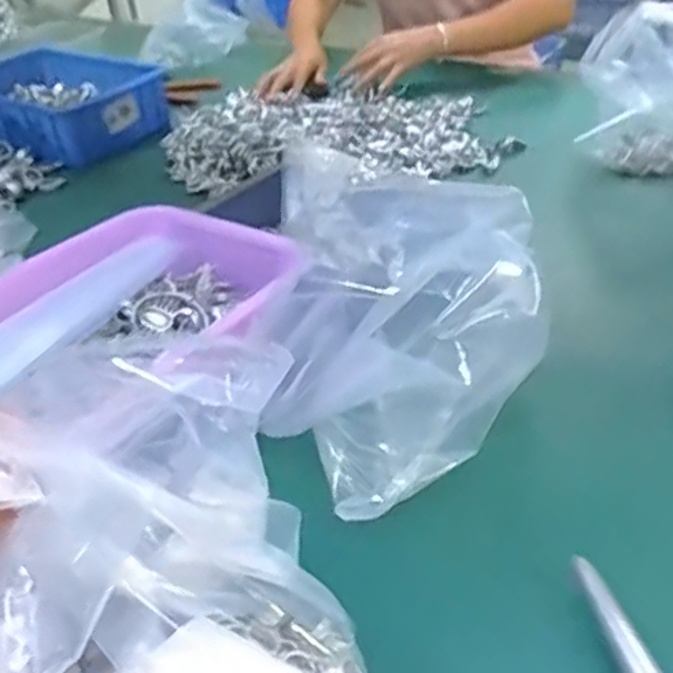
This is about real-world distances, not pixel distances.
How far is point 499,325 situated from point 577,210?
19.12 inches

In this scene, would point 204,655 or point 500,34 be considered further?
point 500,34

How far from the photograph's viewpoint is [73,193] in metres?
1.043

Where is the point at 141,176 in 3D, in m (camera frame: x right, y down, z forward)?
(-0.261, -0.214, 1.042)

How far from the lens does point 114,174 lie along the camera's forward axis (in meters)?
1.054

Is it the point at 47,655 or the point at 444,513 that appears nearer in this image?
the point at 47,655

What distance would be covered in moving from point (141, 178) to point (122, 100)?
5.06 inches

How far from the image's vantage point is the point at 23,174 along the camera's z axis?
40.87 inches

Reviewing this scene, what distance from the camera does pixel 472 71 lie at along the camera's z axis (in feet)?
4.199

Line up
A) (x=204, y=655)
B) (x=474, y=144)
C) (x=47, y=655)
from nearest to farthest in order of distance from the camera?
1. (x=47, y=655)
2. (x=204, y=655)
3. (x=474, y=144)

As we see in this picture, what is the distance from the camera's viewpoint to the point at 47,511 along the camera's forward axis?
0.334 metres

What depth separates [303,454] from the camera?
52.7 cm

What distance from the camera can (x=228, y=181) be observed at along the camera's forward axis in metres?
0.990

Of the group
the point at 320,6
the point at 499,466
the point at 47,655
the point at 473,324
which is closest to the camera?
the point at 47,655

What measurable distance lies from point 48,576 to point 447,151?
79.2 centimetres

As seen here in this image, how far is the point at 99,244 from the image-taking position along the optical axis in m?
0.705

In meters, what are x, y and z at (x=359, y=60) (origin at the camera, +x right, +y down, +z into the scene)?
(0.036, -0.416, 1.173)

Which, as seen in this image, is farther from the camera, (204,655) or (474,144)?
(474,144)

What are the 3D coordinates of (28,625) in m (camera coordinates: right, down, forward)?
(-0.127, 0.119, 0.311)

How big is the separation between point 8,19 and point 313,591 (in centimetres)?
169.1

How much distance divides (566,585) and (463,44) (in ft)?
3.233

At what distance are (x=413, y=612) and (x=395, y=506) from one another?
2.90 inches

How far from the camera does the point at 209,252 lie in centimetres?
68.8
